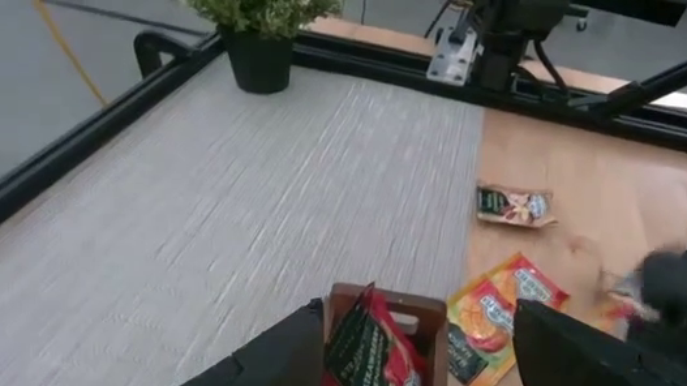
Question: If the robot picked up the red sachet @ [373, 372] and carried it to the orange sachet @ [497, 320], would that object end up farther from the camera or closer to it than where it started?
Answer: Farther.

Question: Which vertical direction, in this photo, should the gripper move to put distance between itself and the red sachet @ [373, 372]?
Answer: Up.

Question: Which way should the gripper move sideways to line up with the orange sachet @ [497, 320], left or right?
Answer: Right.

